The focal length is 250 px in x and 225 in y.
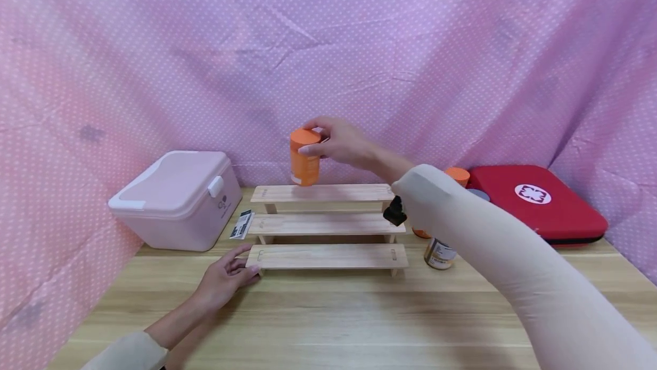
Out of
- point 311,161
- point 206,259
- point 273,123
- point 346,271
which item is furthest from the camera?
point 273,123

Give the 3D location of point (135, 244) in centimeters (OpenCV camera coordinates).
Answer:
(-41.9, 14.3, 54.0)

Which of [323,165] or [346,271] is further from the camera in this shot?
[323,165]

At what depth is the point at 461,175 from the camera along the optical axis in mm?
529

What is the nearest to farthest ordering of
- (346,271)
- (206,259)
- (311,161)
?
(311,161) < (346,271) < (206,259)

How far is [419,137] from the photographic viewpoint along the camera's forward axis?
0.59 meters

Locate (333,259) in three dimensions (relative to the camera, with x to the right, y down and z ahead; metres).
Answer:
(0.009, 0.153, 0.454)

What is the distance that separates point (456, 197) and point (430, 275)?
260 millimetres

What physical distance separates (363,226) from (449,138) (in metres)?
0.34

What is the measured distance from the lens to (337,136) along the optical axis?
357mm

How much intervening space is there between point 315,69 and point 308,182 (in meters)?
0.28

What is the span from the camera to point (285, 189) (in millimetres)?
512

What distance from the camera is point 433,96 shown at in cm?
52.5

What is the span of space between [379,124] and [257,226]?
1.162 feet

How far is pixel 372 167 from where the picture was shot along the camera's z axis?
1.099 ft

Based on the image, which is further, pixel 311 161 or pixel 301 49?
pixel 301 49

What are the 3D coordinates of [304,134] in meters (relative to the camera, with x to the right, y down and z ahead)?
(-0.040, -0.092, 0.410)

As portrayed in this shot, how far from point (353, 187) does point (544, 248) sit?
12.23 inches

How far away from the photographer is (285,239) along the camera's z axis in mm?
568

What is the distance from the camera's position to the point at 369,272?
46.7 cm

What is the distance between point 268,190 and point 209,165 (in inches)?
5.76

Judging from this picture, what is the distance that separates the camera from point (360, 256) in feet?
1.49
